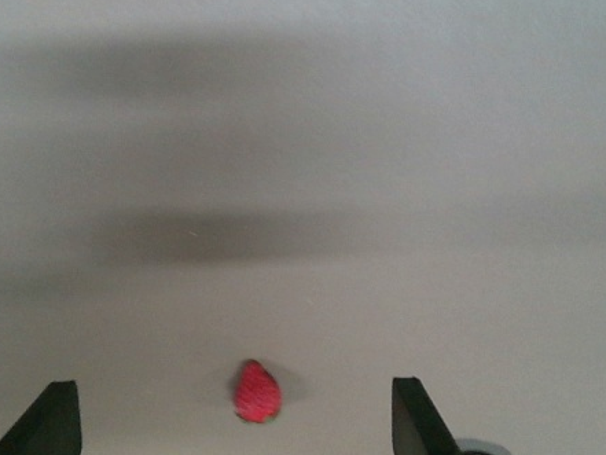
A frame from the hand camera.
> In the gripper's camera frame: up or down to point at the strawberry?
down
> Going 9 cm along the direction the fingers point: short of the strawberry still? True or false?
true
